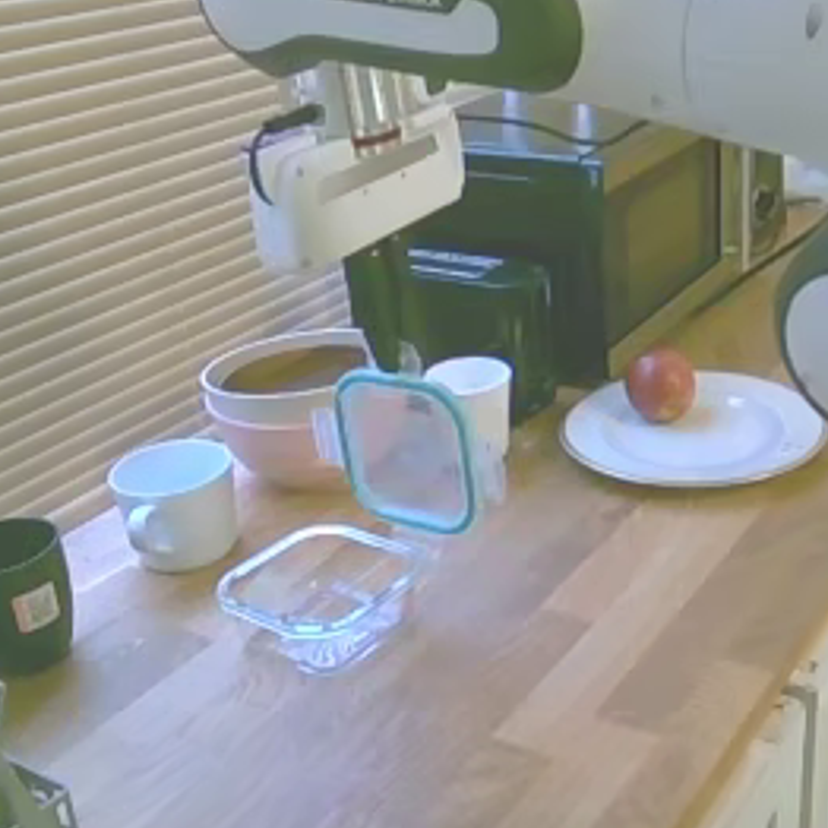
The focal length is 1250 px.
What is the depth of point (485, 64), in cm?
58.5
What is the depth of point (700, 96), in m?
0.559
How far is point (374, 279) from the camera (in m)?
0.863
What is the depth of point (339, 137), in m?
0.802
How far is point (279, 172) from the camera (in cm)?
76.6
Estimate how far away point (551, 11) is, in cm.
55.5
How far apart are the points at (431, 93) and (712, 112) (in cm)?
33.2
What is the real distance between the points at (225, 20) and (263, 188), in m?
0.123
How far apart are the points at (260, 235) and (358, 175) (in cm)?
8.2
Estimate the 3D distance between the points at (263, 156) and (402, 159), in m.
0.125
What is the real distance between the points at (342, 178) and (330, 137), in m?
0.028
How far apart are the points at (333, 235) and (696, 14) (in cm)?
33.8
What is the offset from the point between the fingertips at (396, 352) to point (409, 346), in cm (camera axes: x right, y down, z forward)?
1.0, -0.4, -0.6
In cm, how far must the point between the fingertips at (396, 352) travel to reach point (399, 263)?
6.6
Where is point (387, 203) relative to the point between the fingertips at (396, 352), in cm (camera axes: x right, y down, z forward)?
0.0, -9.6, -5.9
